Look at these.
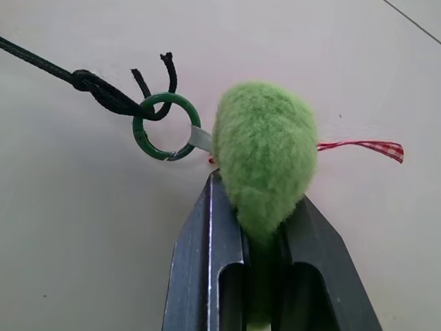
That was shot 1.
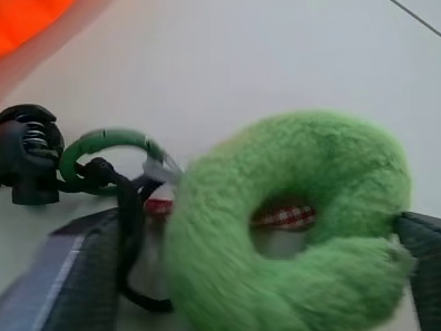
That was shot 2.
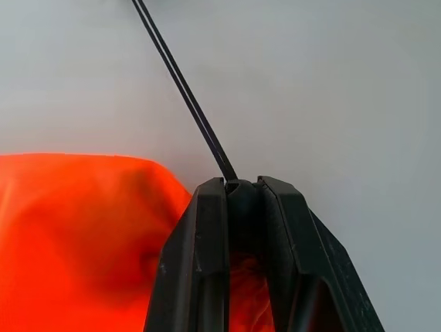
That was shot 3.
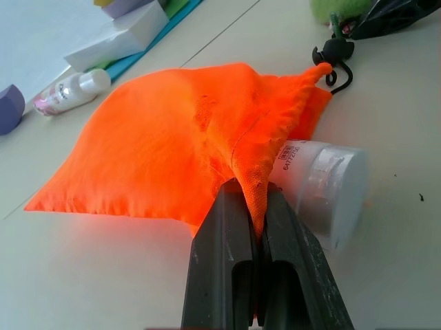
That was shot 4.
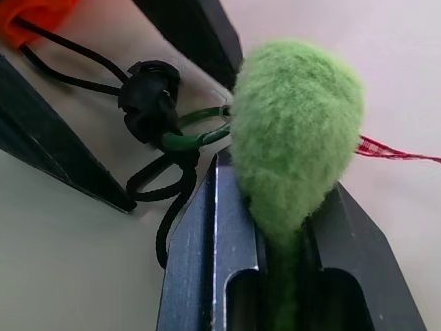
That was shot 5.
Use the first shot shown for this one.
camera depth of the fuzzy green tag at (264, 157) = 6.4 centimetres
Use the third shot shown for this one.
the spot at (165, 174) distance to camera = 10.4 centimetres
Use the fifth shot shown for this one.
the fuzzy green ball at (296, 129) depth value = 6.2 centimetres
